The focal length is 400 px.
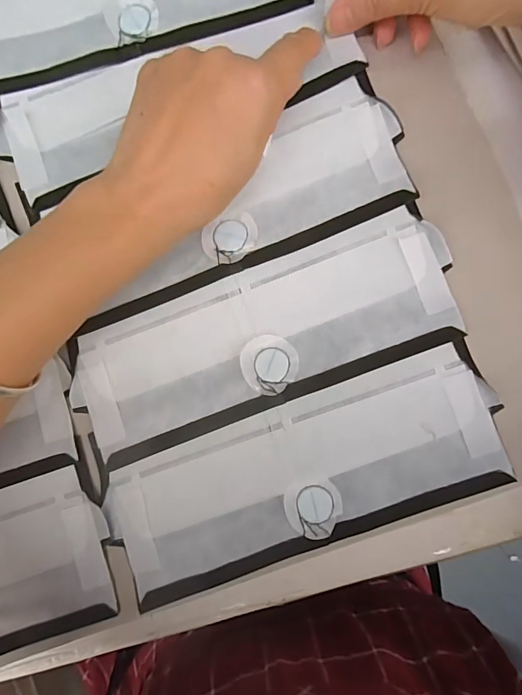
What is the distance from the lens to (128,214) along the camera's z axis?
0.192m

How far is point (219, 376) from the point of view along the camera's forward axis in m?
0.248

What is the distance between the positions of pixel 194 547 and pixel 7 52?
0.339 meters

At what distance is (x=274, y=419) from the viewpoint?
9.68 inches

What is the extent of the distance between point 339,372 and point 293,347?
1.26 inches

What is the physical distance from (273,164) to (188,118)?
0.242ft

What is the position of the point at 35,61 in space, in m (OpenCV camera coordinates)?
(-0.149, -0.189, 0.259)

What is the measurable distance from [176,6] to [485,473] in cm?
35.2

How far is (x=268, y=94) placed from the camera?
19.6cm

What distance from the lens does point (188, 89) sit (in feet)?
0.623

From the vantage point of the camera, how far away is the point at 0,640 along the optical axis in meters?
0.244

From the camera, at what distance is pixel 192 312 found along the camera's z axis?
254 mm

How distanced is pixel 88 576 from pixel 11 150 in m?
0.273

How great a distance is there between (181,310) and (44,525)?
154 millimetres

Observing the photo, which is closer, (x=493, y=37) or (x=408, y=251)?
(x=408, y=251)

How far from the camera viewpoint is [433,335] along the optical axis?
0.783 ft

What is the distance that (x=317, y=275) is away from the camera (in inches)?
9.72

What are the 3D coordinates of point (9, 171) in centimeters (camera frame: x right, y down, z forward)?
(-16.4, -11.5, 25.9)

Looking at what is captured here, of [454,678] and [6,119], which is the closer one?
[454,678]

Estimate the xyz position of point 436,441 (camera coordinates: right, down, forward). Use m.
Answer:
(0.105, 0.056, 0.237)
